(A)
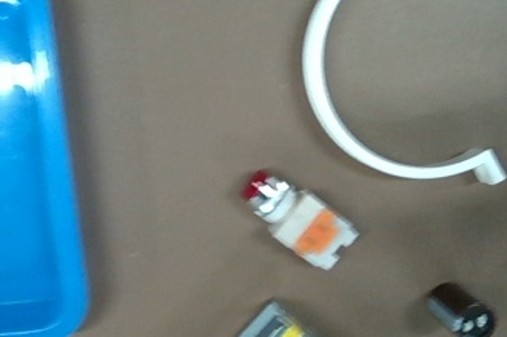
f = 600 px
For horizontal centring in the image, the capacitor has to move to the left.
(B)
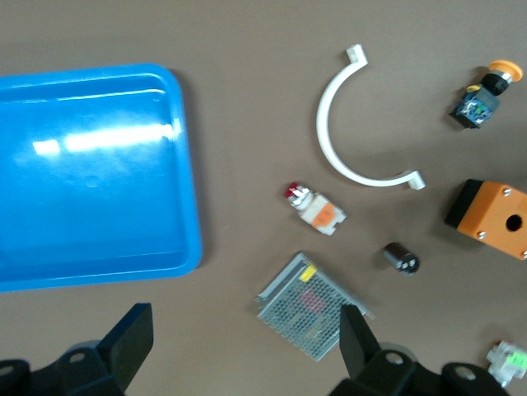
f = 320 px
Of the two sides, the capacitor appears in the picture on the right.
